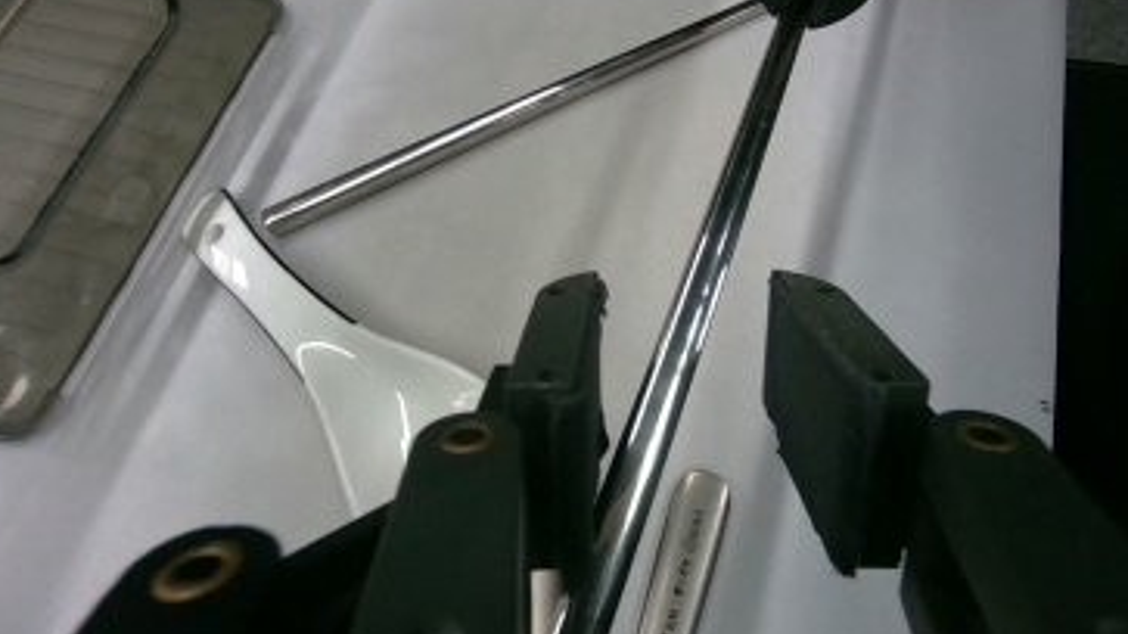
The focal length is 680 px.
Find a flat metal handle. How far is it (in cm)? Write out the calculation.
Position in the image: (685, 551)
Edges: (658, 558), (712, 572)
Apparent span = √((712 − 658)² + (572 − 558)²) = 56 px
True span ≈ 1.2 cm
Depth = focal length × true span / apparent span = 680 × 1.2 / 56 = 14.6 cm
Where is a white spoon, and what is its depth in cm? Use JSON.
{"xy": [321, 352], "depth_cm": 16.0}
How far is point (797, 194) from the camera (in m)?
0.18
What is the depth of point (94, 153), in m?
0.16
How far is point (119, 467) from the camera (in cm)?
16.4
